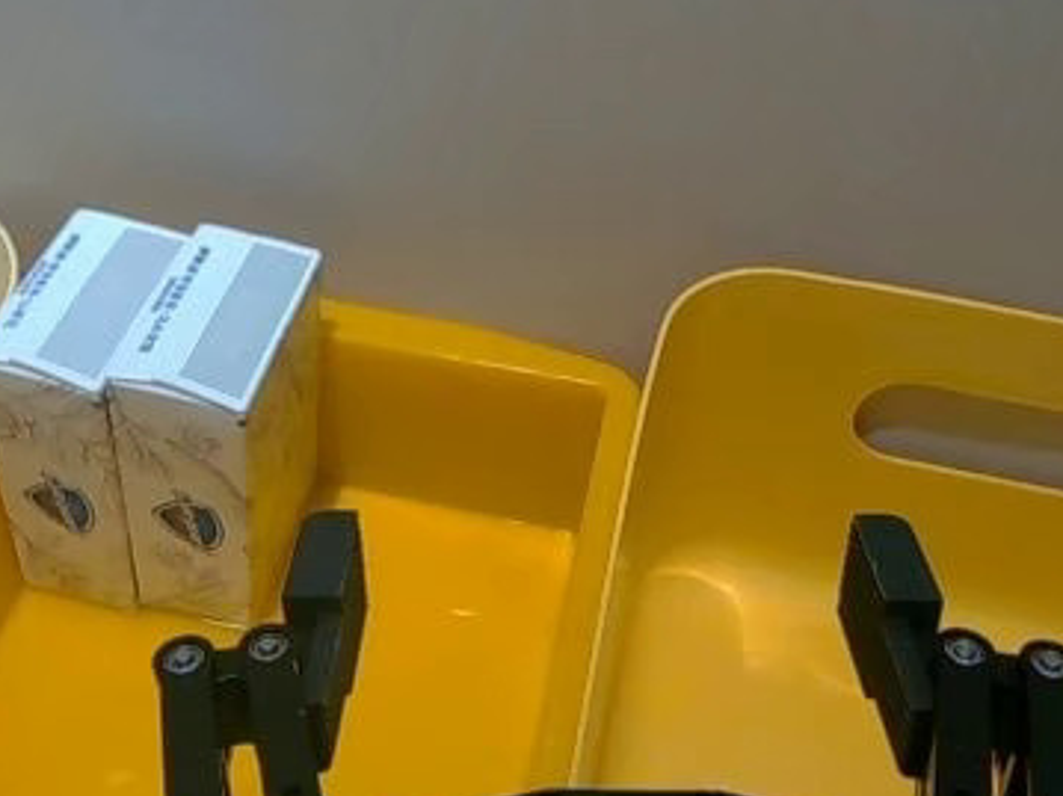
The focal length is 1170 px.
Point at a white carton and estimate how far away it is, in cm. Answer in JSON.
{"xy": [39, 362], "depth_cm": 27.6}
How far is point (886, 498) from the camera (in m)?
0.344
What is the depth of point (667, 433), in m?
0.326
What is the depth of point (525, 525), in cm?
37.7
